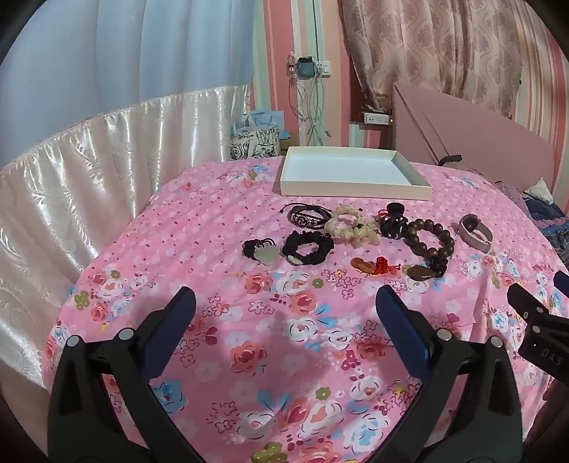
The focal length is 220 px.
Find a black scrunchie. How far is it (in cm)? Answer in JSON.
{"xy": [295, 240], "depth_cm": 31.4}
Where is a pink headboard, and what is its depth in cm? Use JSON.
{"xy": [419, 114], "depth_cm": 91.9}
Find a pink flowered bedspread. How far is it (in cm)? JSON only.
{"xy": [285, 367], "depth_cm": 17.4}
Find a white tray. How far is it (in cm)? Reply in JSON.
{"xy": [313, 171], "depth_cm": 53.5}
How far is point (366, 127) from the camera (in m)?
1.110
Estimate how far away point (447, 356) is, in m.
0.047
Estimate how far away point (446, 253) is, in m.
0.263
